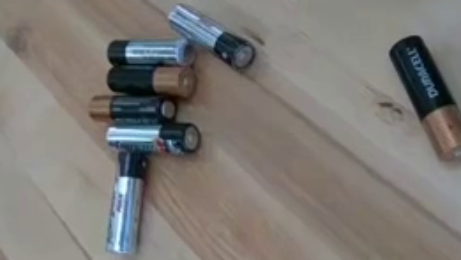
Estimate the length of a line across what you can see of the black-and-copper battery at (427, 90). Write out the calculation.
Actual size ~ 5.0 cm
Endpoints: (402, 39), (460, 156)
Apparent size = sqrt((460 - 402)**2 + (156 - 39)**2) = 131 px
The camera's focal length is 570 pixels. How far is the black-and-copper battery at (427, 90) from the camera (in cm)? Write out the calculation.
Distance from the camera = focal length * actual size / apparent size = 570 * 5.0 / 131 = 21.8 cm
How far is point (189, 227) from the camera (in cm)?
26.5
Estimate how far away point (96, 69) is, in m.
0.317
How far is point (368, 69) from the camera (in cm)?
23.3
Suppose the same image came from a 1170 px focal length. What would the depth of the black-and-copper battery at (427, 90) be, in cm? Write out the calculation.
Distance from the camera = focal length * actual size / apparent size = 1170 * 5.0 / 131 = 44.7 cm
